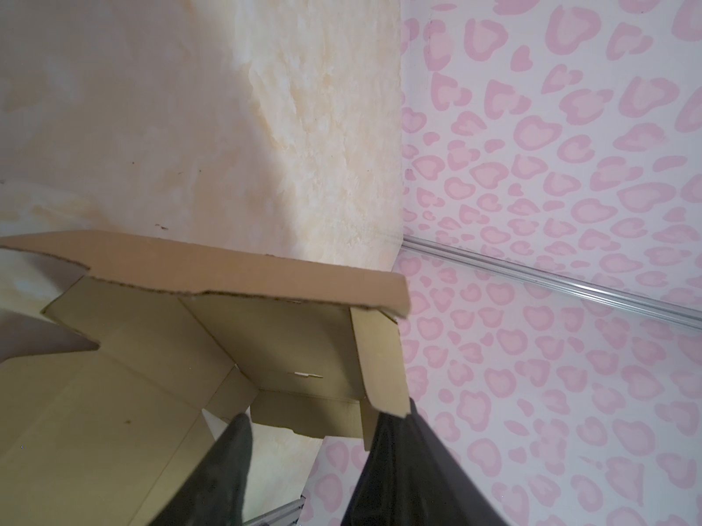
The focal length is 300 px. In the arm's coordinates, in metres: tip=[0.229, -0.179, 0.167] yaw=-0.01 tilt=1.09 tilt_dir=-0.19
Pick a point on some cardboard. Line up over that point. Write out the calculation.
Cardboard: at (75, 439)
Where the gripper would land: (51, 279)
Gap right in the image ≈ -0.033 m (measured in the arm's xy plane; from this camera angle, the point appears right of the landing spot)
Gap up in the image ≈ -0.088 m
Image right, in the arm's axes = (cos(yaw), sin(yaw)) = (cos(-0.01), sin(-0.01)) = (1.000, -0.010)
Image up, in the arm's axes = (-sin(yaw), cos(yaw)) = (0.010, 1.000)
Move = gap right × image right + gap up × image up = -0.033 × (1.000, -0.010) + (-0.088) × (0.010, 1.000) = (-0.034, -0.088) m
Target = tip + move = (0.229, -0.179) + (-0.034, -0.088) = (0.195, -0.267) m
Distance to move = √((-0.034)² + (-0.088)²) = 0.094 m
Lined up to begin with (within 0.02 m)? 0.094 ≥ 0.02, so no
